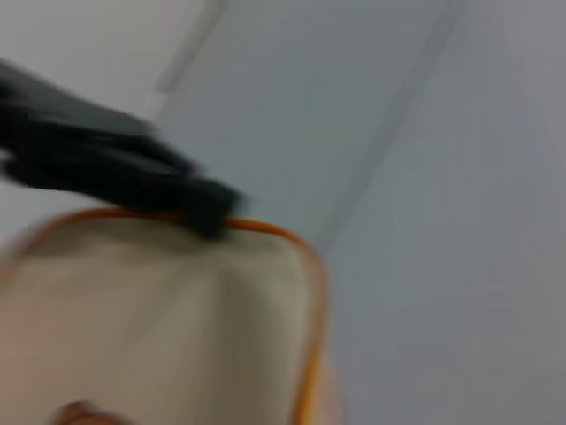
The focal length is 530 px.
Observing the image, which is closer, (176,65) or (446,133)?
(446,133)

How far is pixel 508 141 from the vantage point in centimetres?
49.9

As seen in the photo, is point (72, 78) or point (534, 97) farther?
point (72, 78)

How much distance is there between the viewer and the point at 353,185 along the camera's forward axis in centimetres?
57.2

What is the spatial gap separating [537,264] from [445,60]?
249 millimetres

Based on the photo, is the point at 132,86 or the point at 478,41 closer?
the point at 478,41

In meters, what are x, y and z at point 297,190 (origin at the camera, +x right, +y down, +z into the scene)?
(0.010, -0.026, 0.611)

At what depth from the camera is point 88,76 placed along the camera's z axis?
2.540ft

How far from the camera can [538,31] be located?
1.745 feet

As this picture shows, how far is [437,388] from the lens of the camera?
44.1cm

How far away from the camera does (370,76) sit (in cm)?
62.5

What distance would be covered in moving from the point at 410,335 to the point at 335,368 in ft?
0.255

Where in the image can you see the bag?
(168,327)

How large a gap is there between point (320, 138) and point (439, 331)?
0.880 feet

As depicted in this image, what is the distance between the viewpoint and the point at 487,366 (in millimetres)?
428

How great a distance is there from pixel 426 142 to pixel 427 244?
0.112m

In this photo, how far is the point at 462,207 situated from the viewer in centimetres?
49.5

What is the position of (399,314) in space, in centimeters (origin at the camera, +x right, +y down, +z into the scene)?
(10.0, 9.1, 48.5)
